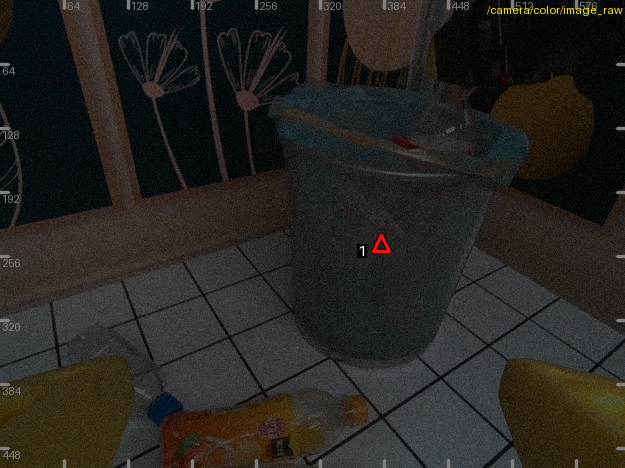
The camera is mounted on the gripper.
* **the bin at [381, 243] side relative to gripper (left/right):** Right.
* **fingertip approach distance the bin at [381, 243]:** 27 cm.
